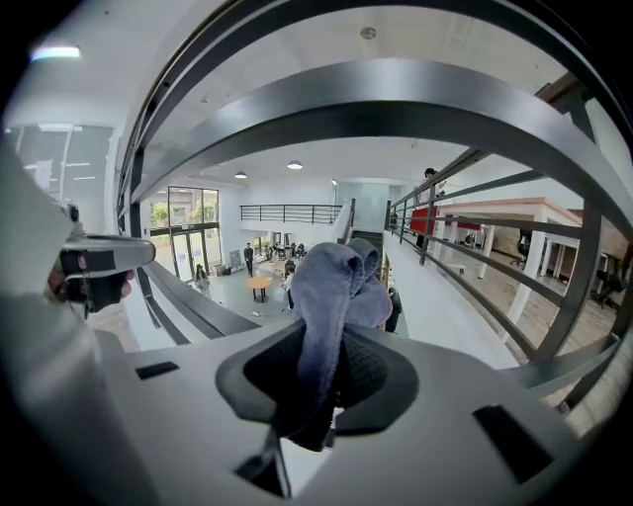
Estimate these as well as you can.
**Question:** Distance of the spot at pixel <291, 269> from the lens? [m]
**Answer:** About 6.676 m.

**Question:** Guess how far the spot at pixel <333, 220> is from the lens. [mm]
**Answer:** About 6585 mm.

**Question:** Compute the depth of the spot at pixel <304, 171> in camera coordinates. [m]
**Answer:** About 6.481 m.

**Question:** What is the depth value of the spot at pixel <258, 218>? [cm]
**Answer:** About 786.6 cm.

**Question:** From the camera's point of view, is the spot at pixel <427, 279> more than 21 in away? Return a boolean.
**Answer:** True

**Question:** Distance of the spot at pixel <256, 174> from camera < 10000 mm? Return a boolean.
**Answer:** True

